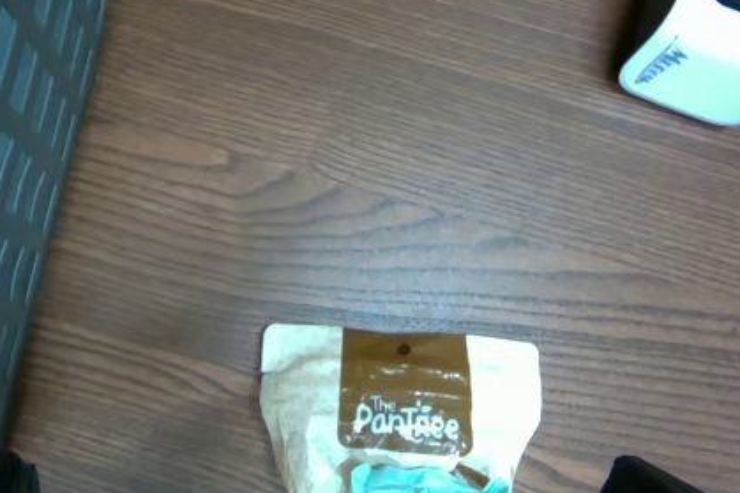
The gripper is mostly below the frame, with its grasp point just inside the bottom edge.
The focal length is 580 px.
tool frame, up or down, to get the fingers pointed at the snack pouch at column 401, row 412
down
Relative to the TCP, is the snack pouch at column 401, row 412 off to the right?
yes
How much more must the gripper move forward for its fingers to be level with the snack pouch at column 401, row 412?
0.166 m
